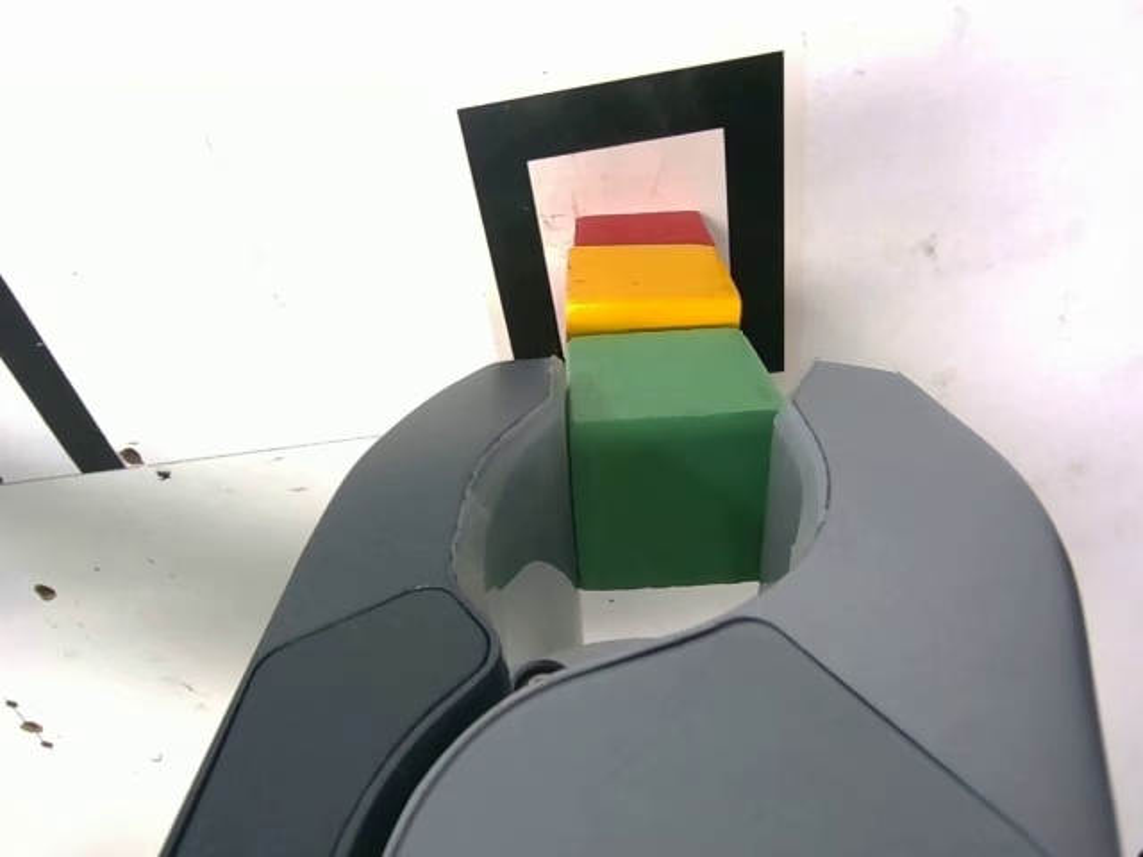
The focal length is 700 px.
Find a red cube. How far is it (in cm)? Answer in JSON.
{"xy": [640, 231], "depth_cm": 21.5}
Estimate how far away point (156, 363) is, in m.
0.258
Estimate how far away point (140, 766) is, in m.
0.406
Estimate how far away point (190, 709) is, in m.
0.374
